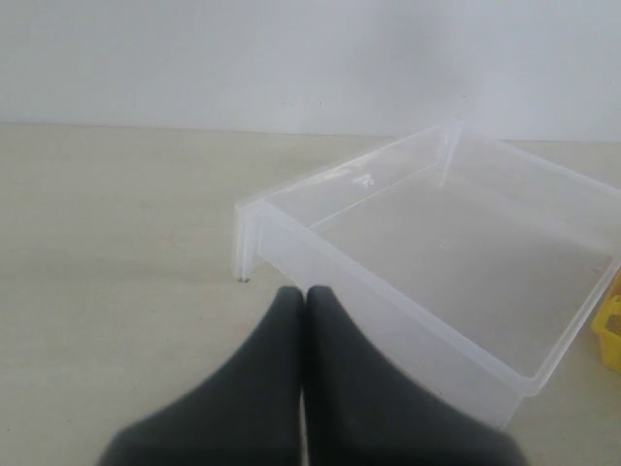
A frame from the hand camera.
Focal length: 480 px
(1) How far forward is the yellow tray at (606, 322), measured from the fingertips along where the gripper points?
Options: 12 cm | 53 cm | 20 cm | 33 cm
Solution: 20 cm
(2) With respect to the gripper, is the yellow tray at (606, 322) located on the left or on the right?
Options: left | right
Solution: right
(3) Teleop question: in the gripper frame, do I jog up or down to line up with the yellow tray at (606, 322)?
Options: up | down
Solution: down
